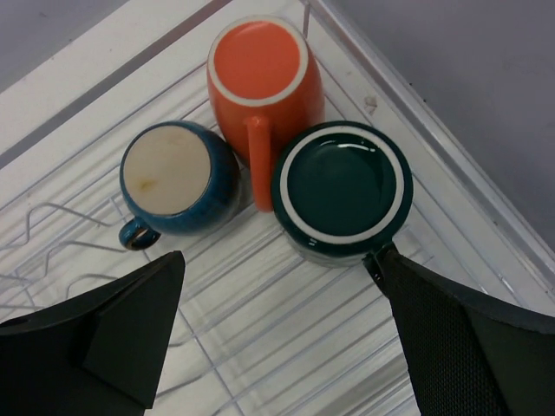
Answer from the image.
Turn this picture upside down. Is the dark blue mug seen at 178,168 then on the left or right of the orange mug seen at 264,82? Right.
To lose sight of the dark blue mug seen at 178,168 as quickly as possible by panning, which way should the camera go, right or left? Right.
